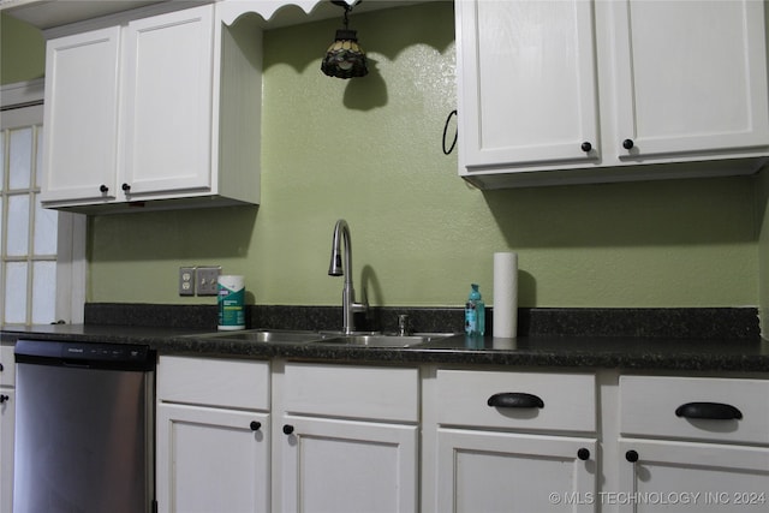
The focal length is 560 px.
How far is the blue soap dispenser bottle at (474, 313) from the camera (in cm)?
187.0
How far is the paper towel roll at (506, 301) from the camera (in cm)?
179.5
